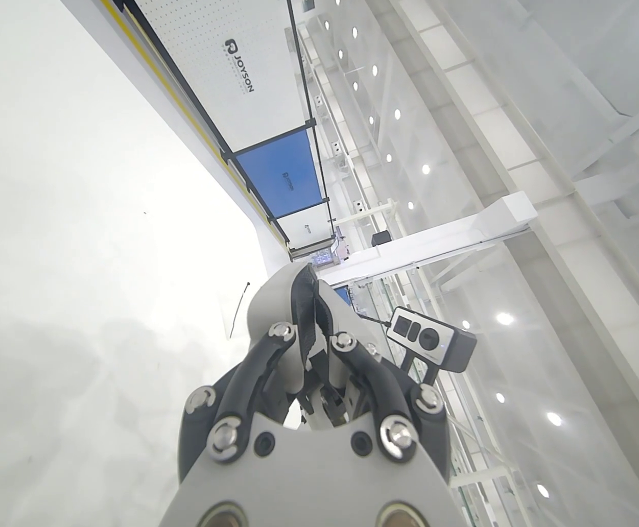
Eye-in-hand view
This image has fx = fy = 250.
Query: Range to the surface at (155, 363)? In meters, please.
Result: 0.229
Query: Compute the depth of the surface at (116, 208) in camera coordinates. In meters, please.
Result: 0.244
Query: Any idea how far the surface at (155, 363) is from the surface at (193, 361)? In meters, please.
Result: 0.061
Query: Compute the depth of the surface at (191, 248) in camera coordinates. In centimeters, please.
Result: 36.5
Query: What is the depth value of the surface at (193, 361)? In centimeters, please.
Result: 28.5
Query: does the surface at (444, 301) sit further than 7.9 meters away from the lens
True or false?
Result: false
